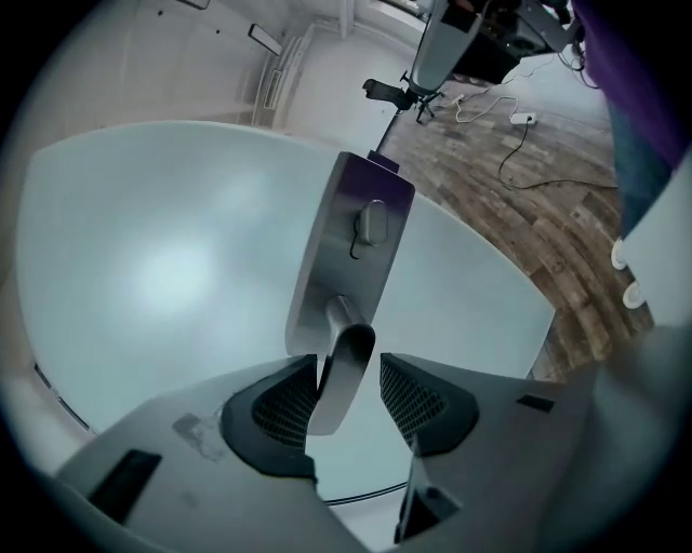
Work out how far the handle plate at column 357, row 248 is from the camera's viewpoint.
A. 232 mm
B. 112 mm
B. 112 mm

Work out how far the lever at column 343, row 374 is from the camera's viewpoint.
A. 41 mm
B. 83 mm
B. 83 mm

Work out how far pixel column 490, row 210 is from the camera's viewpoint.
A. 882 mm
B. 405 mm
A. 882 mm

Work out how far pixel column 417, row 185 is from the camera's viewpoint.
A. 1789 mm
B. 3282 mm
A. 1789 mm

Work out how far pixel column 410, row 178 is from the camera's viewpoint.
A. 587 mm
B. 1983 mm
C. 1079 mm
B. 1983 mm

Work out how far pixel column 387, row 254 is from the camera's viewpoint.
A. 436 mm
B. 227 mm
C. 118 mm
C. 118 mm

